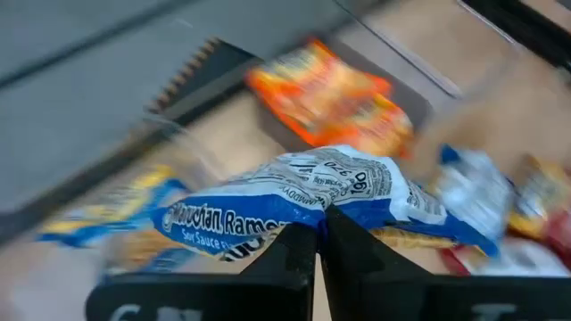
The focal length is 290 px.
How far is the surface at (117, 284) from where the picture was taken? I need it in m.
About 0.035 m from the camera.
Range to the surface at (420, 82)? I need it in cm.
Around 47.4 cm.
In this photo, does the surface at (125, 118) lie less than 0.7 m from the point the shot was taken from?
no
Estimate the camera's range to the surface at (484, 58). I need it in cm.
I'd say 51.5 cm.
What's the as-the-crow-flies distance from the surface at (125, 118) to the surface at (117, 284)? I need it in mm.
roughly 1475 mm
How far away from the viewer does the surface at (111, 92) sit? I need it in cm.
It's about 135.6 cm away.
